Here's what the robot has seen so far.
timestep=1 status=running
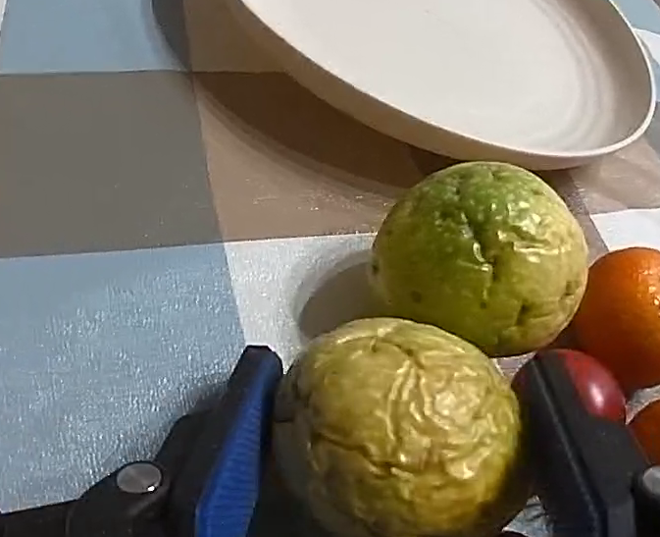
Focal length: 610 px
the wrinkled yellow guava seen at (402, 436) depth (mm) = 94
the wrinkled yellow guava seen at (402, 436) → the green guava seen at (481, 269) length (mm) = 43
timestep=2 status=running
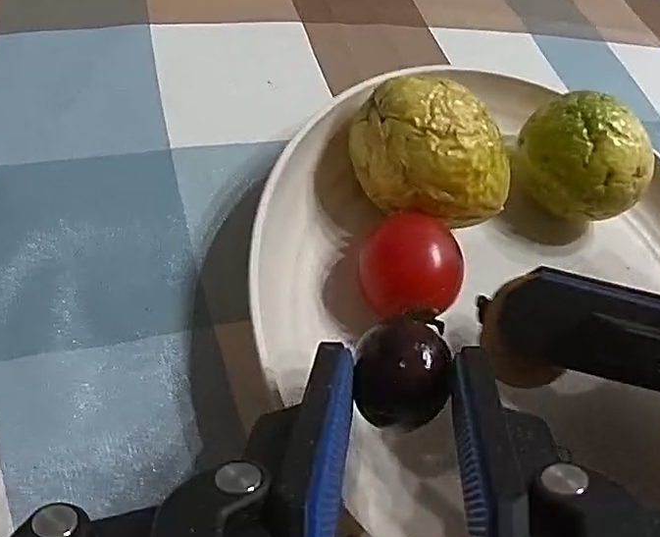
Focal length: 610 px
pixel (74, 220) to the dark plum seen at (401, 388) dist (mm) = 111
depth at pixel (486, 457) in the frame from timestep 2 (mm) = 89
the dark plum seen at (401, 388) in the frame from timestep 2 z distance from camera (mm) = 123
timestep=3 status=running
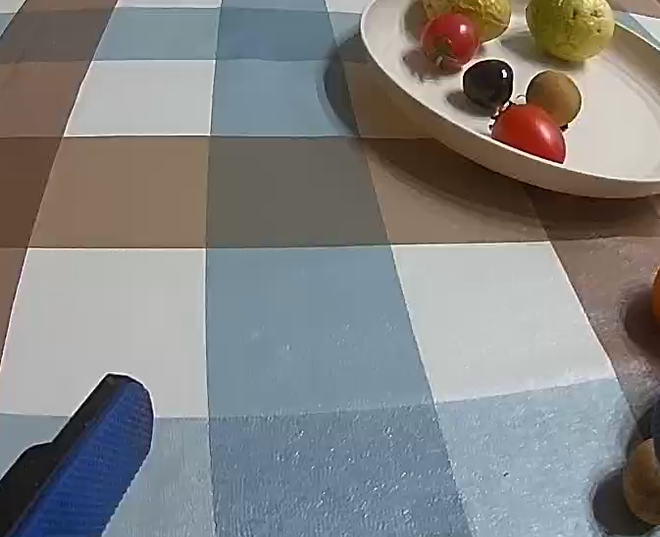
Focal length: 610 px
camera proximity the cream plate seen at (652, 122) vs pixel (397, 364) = pixel (397, 364)
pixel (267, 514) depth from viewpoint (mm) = 149
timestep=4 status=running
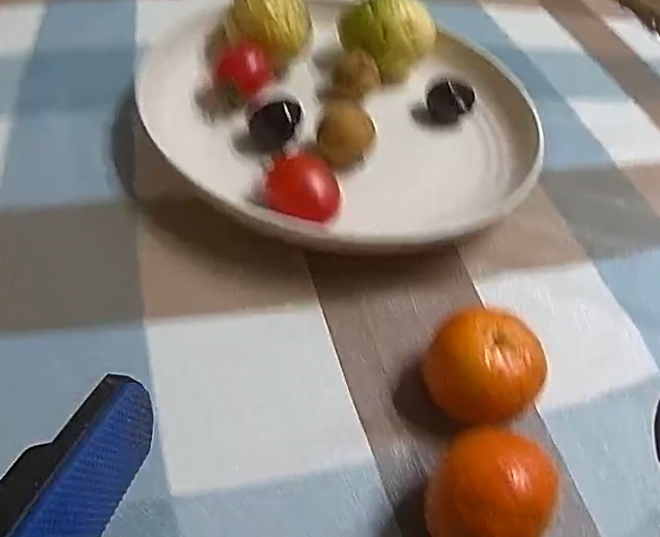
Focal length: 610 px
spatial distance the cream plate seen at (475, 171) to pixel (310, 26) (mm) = 115
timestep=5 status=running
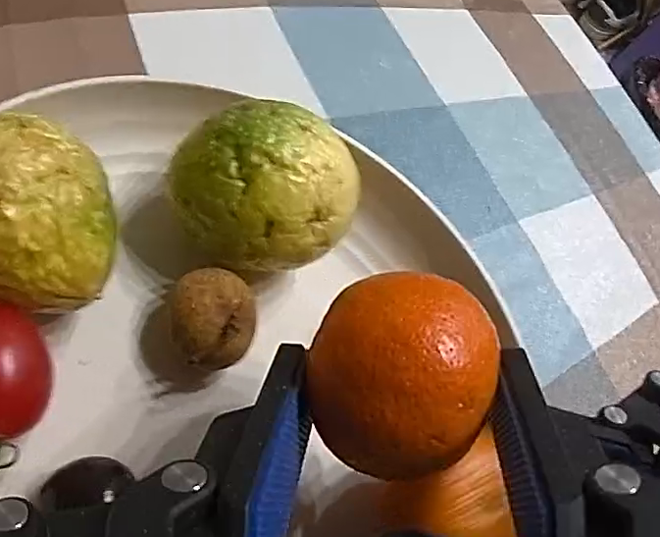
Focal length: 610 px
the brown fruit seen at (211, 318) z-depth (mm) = 148
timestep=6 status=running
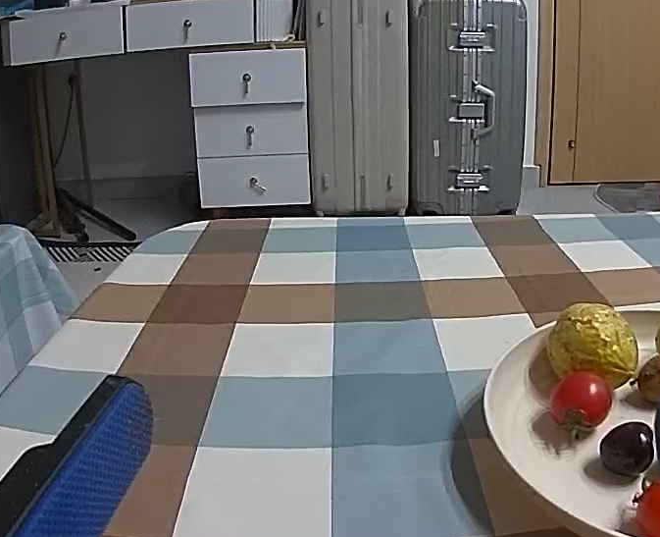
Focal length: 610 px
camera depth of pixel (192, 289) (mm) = 463
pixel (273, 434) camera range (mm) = 297
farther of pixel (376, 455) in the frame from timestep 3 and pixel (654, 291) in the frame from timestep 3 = pixel (654, 291) in the frame from timestep 3
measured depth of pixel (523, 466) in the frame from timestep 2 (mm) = 85
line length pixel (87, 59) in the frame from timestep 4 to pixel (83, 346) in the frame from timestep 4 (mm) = 189
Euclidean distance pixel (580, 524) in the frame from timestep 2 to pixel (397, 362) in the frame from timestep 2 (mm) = 58
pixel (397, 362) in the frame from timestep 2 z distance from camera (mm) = 123
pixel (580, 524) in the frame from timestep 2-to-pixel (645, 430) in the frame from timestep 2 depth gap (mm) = 114
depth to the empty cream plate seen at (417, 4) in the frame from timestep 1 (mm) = 238
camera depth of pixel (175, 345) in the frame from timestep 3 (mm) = 182
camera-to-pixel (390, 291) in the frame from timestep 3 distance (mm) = 205
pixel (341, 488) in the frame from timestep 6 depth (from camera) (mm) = 258
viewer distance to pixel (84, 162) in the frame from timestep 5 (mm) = 134
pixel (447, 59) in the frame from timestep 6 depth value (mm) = 1650
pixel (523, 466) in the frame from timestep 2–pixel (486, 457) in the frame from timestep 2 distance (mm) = 6
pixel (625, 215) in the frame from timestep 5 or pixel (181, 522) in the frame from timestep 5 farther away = pixel (625, 215) in the frame from timestep 5
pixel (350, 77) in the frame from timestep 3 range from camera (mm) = 295
